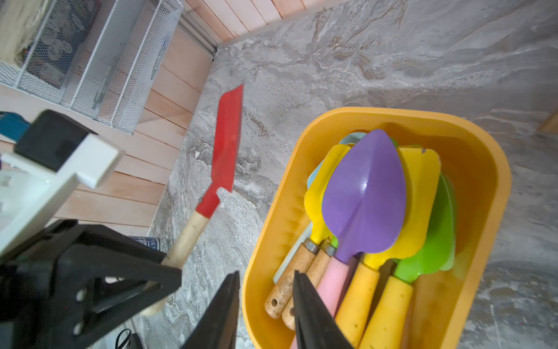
What does the purple blade @ x=365, y=197 measure across? 7.8 cm.
Give the depth of the red shovel @ x=179, y=251 relative to the camera. 16.5 cm.
